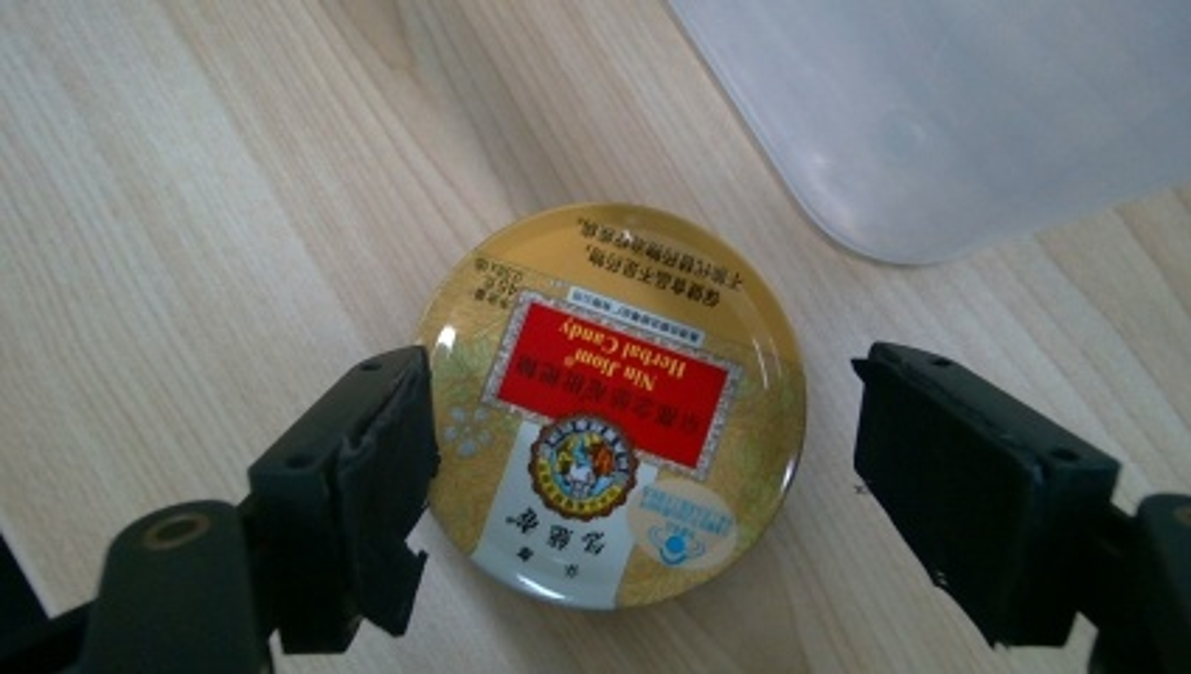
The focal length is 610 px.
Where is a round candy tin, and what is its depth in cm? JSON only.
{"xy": [605, 335], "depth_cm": 10.4}
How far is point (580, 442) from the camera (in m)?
0.10
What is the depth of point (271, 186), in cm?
13.1
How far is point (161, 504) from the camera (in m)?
0.12
